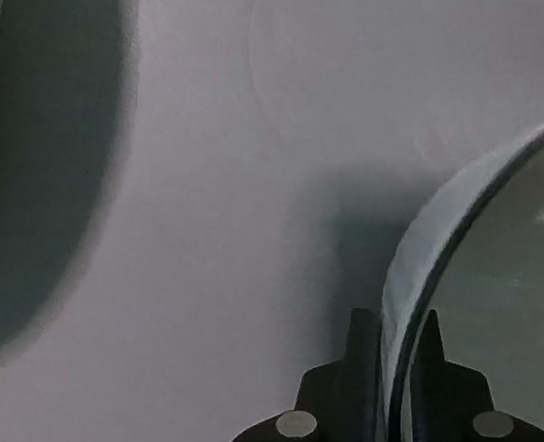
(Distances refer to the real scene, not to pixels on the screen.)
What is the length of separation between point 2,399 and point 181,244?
0.269 feet

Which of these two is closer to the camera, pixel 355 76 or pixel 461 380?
pixel 461 380

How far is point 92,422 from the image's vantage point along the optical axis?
0.146m

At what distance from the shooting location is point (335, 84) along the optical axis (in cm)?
13.7

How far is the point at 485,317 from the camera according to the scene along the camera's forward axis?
5.37 inches

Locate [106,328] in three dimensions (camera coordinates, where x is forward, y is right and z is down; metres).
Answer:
(0.143, -0.049, 0.031)

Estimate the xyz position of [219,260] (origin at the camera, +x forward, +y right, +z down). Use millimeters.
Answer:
(141, -14, 11)

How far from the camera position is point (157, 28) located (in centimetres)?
13.4

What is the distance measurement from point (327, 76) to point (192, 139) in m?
0.040

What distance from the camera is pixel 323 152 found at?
139 mm

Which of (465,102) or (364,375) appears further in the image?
(465,102)

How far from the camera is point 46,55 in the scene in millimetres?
134

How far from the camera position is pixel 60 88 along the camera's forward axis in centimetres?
13.6

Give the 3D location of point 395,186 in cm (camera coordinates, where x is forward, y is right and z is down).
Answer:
(14.0, 3.4, -0.9)

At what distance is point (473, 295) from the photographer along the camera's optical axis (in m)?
0.136

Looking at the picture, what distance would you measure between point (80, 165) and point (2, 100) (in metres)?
0.032

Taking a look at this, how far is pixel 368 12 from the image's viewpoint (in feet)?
0.442

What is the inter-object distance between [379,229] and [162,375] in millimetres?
75

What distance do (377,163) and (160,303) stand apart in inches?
2.82

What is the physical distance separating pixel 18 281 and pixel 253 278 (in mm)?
71

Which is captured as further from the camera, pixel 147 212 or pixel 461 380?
pixel 147 212
